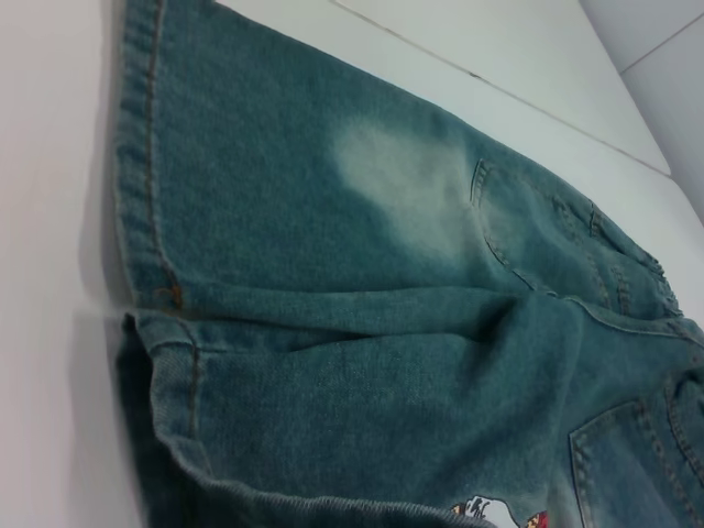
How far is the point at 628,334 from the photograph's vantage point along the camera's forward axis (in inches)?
16.66

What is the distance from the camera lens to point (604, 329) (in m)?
0.405

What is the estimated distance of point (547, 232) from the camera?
473mm

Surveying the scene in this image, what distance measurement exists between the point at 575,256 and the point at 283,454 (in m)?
0.317

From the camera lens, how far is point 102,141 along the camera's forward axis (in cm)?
25.0

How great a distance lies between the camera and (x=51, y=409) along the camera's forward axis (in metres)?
0.191

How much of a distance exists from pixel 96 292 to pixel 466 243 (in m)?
0.235

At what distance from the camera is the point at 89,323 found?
0.694ft

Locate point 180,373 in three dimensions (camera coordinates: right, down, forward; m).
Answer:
(-0.052, 0.034, 0.212)

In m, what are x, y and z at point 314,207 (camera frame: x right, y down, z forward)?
(-0.014, -0.028, 0.315)

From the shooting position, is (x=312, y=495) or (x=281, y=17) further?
(x=281, y=17)

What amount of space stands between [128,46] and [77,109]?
4.7 cm

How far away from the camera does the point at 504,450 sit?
30.6cm

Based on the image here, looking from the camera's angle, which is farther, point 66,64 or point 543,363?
point 543,363

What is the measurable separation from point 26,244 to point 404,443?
0.158 m

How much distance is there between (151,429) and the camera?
8.19 inches

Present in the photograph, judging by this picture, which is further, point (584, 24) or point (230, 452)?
point (584, 24)

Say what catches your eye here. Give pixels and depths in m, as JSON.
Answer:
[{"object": "leg hems", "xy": [138, 166], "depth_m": 0.252}]
